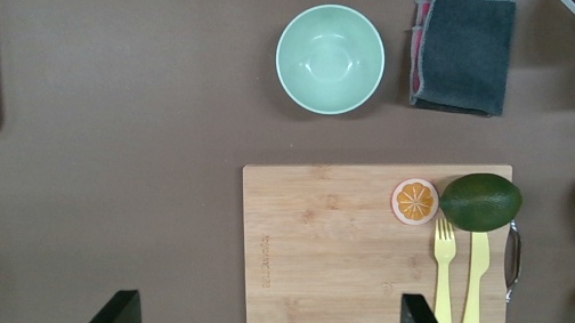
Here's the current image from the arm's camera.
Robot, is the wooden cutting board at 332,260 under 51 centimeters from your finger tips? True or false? True
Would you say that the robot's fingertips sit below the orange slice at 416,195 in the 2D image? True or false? True
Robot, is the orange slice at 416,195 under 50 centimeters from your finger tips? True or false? True
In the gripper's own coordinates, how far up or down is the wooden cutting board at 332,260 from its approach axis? Down by 13.1 centimeters
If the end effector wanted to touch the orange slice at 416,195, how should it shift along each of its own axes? Right by 15.1 centimeters, down by 4.6 centimeters and forward by 36.6 centimeters
